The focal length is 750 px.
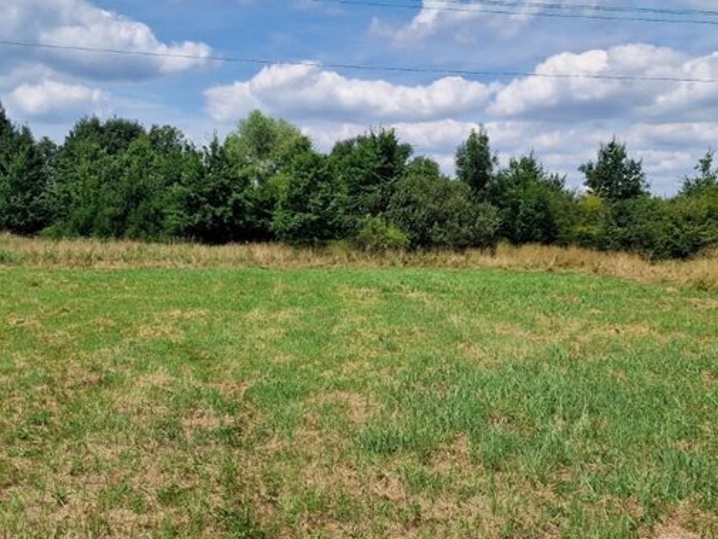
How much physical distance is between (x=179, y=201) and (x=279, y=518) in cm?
3385

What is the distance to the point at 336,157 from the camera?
45189mm

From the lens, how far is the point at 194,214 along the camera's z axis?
3765cm

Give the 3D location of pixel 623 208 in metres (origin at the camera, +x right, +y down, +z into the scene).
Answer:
(13.13, -3.11, 37.44)

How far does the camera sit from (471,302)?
61.5 ft

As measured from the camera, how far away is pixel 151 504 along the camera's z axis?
223 inches

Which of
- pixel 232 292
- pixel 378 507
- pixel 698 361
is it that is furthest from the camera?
pixel 232 292

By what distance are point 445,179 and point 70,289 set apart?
70.9ft

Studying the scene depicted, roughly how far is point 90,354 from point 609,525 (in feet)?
27.2

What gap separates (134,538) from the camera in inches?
199

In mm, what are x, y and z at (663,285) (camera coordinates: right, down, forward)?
(9659, 438, 24183)

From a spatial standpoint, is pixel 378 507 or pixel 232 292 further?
pixel 232 292

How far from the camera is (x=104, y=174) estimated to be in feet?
150

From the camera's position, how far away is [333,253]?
116ft

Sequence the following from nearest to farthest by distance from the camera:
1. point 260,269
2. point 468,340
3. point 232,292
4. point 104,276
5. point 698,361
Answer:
point 698,361
point 468,340
point 232,292
point 104,276
point 260,269

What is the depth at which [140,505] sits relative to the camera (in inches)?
220

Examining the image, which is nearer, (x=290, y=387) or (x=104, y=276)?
(x=290, y=387)

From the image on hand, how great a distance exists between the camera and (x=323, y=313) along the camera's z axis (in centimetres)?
1615

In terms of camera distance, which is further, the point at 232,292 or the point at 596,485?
the point at 232,292

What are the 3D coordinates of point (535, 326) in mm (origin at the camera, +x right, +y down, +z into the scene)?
(3404, 1060, 14785)

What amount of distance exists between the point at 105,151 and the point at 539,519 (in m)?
58.0

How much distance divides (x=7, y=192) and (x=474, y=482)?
165 ft

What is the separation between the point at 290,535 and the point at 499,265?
27.9m
